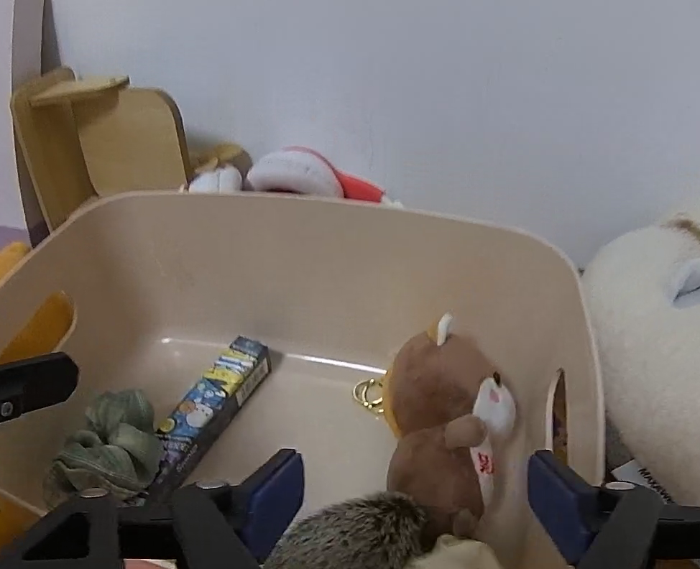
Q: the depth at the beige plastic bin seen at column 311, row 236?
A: around 30.4 centimeters
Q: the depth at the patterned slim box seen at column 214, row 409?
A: around 30.5 centimeters
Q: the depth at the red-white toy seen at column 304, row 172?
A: around 44.2 centimeters
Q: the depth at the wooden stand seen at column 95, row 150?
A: around 49.9 centimeters
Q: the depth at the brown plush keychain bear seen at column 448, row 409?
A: around 24.9 centimeters
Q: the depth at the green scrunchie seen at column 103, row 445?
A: around 25.9 centimeters
